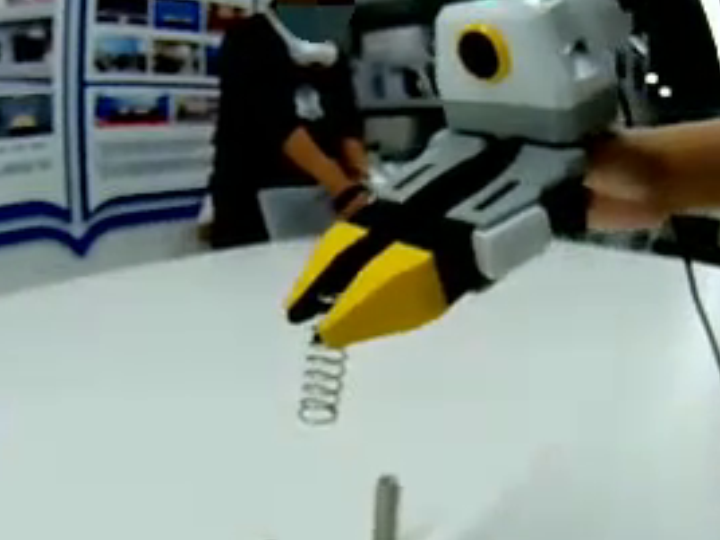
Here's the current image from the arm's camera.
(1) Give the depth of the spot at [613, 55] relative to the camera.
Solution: 0.225m
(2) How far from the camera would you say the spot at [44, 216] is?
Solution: 2.050m
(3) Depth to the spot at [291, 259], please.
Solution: 1.279m
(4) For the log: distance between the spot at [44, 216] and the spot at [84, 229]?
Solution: 0.196m
